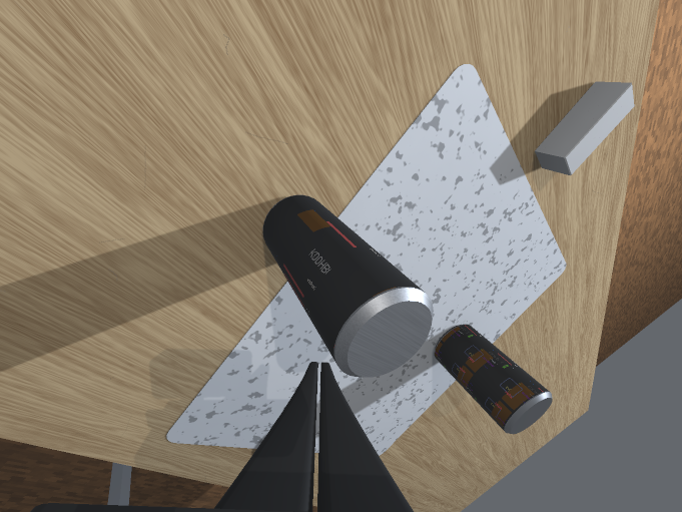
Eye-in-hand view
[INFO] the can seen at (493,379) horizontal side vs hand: Right.
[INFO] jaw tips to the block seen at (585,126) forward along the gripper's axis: 8.0 inches.
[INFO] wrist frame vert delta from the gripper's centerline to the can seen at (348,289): Up: 1.0 inches.
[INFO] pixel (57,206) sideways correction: Left: 5.9 inches.
